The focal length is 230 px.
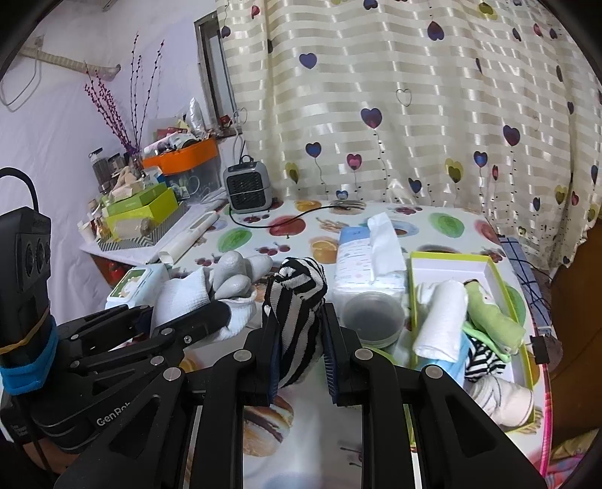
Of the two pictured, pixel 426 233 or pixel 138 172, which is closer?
pixel 426 233

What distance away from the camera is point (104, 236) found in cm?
65.7

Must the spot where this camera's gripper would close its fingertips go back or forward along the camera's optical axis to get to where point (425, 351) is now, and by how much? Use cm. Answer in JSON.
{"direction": "forward", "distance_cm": 4.2}

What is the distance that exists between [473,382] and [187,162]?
0.87 metres

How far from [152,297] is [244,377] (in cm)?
35.4

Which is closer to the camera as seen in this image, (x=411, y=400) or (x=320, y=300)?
(x=411, y=400)

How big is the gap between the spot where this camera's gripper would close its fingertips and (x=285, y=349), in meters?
0.03

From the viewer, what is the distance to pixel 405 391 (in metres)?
0.06

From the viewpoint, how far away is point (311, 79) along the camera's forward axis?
50.4cm

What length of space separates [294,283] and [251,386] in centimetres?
5.4

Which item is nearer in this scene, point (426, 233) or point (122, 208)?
point (426, 233)

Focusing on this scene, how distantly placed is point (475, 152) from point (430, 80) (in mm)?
228

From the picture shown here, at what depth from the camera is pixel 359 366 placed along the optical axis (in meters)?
0.07

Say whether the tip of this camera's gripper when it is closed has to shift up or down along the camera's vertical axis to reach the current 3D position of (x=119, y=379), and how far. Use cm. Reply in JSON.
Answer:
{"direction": "down", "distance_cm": 2.0}

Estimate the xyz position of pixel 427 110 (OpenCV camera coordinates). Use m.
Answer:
(0.345, -0.381, 0.465)

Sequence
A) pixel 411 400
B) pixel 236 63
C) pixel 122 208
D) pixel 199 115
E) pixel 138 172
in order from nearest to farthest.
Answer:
1. pixel 411 400
2. pixel 236 63
3. pixel 122 208
4. pixel 199 115
5. pixel 138 172

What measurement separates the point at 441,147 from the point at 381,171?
20.6cm

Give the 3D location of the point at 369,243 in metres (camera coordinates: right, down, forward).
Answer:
(0.094, -0.012, 0.302)

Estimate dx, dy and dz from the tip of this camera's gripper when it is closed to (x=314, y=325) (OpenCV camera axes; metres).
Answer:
(0.006, -0.001, -0.021)

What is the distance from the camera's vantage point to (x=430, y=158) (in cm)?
55.2

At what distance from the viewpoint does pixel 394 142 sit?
0.57 meters

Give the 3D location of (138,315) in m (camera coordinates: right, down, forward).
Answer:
(-0.114, 0.045, 0.131)

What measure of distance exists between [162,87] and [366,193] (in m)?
0.94

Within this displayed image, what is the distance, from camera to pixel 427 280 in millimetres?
320

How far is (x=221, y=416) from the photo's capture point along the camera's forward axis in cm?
5.1

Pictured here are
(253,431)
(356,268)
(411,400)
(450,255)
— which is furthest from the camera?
(450,255)

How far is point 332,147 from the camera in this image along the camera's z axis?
611 millimetres
